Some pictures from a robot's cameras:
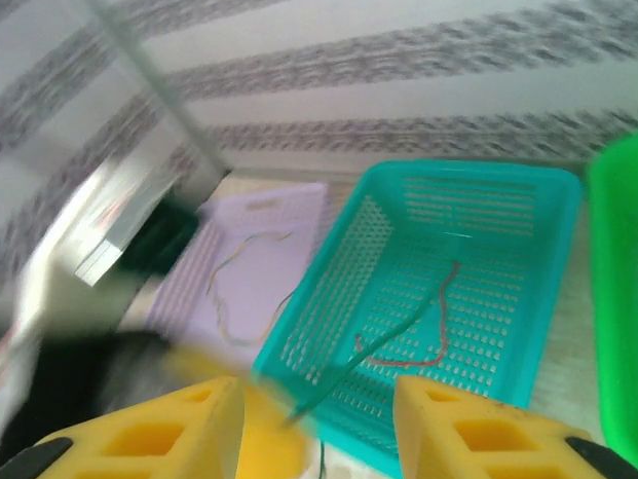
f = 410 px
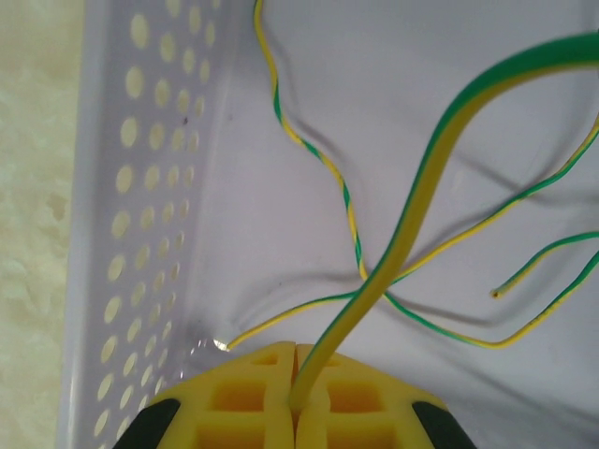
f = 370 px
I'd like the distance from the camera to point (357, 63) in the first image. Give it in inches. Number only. 22.4
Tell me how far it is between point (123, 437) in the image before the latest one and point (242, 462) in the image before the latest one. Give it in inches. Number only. 2.7
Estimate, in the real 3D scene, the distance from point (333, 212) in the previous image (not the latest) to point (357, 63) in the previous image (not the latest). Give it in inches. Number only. 9.2
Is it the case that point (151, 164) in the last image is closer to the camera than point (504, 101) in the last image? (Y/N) Y
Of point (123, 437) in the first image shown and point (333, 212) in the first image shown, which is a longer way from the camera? point (333, 212) in the first image shown
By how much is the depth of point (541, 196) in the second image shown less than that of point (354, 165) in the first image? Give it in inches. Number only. 23.0
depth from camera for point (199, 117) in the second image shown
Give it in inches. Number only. 6.1
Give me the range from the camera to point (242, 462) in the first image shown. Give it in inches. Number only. 5.0
